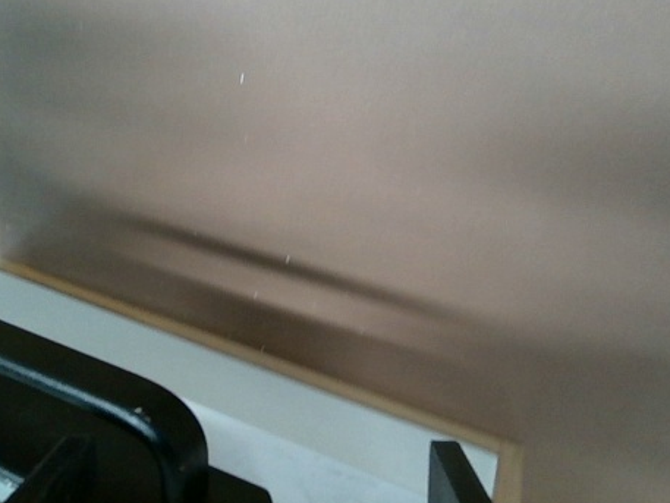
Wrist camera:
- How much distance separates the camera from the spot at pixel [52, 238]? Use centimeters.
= 34.0
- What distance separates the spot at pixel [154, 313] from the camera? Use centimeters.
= 33.3
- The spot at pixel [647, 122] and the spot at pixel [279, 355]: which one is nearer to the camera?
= spot at pixel [647, 122]
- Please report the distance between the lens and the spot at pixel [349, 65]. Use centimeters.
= 24.3
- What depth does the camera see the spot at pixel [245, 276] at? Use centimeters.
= 30.1
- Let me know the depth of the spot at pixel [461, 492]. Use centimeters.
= 12.3
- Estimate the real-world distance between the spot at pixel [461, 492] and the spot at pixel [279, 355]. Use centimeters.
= 19.9
